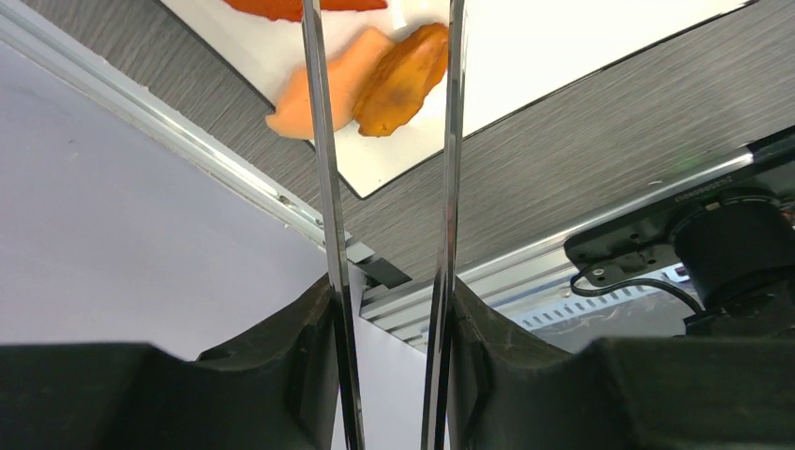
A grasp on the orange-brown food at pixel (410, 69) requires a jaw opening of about twenty-eight millimetres.
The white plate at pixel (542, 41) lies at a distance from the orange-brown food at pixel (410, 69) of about sixty-four millimetres.
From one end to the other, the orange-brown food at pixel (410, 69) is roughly sixty-six millimetres.
